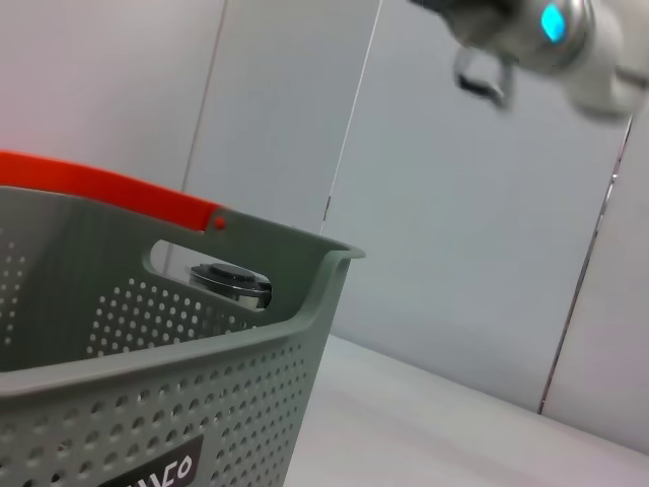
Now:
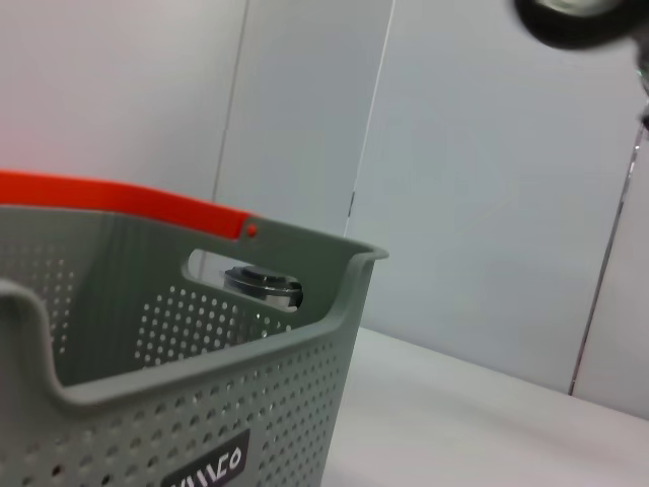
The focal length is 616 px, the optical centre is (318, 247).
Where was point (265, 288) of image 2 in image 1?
[233, 287]
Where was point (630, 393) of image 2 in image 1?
[599, 414]
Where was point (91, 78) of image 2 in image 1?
[57, 51]
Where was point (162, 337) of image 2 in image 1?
[118, 332]
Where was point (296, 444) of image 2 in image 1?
[255, 454]
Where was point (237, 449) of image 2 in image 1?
[187, 457]
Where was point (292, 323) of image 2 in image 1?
[259, 323]
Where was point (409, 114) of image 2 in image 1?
[390, 119]
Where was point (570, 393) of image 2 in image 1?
[539, 412]
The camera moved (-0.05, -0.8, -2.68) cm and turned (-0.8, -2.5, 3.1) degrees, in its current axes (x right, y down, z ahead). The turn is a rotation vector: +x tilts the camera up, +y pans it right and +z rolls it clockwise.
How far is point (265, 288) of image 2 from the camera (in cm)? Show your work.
Same point in image 1: (233, 287)
Lens distortion: small
Corrected for the turn = (233, 287) rotated by (0.8, 2.5, -3.1) degrees = (262, 282)
Shift in y = 282 - 288 = -6 px, too small to triangulate
Depth ≈ 60.9 cm
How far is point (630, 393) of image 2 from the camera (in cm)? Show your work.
Same point in image 1: (599, 414)
Lens distortion: small
Corrected for the turn = (599, 414) rotated by (0.8, 2.5, -3.1) degrees = (640, 392)
Shift in x = 640 - 630 = 10 px
Pixels from centre = 640 - 318 = 322 px
Depth = (focal length * move right - pixels from centre * move ahead) / shift = (616 * (-0.05) - 322 * (-2.68)) / 10 = (-30.8 - (-862.96)) / 10 = 832.16 / 10 = 83.2 cm
